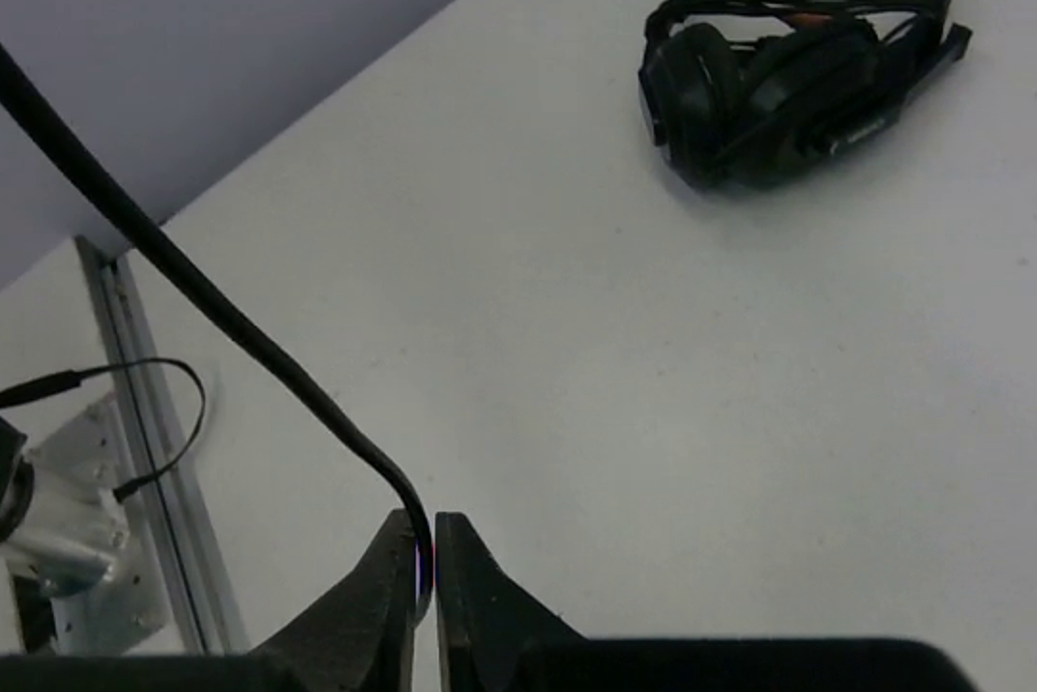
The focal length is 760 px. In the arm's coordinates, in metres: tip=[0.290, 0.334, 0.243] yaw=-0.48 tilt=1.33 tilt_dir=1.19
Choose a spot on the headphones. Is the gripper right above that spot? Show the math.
Headphones: at (758, 110)
Where the gripper would land: (637, 675)
Gap right in the picture ~ 0.106 m
Gap up in the picture ~ 0.257 m
Picture right, in the arm's axes = (cos(yaw), sin(yaw)) = (cos(-0.48), sin(-0.48)) = (0.887, -0.462)
Picture up, in the arm's axes = (-sin(yaw), cos(yaw)) = (0.462, 0.887)
Move = gap right * picture right + gap up * picture up = 0.106 * (0.887, -0.462) + 0.257 * (0.462, 0.887) = (0.213, 0.179) m
New position = tip + move = (0.290, 0.334) + (0.213, 0.179) = (0.503, 0.513) m
Distance to move = sqrt(0.213**2 + 0.179**2) = 0.278 m
Lined up (within 0.02 m)? 0.278 >= 0.02, so no
